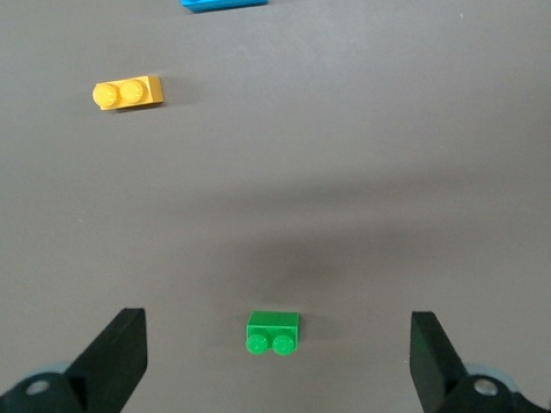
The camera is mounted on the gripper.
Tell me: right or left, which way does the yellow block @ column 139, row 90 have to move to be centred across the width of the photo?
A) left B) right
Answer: B) right
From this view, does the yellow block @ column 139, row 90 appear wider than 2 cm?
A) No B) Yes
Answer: B) Yes
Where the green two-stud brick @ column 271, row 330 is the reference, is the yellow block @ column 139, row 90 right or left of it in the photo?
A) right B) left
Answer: B) left
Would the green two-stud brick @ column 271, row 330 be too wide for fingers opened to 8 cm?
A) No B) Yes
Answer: A) No
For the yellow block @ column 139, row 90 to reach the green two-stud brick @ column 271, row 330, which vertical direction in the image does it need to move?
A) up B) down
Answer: B) down
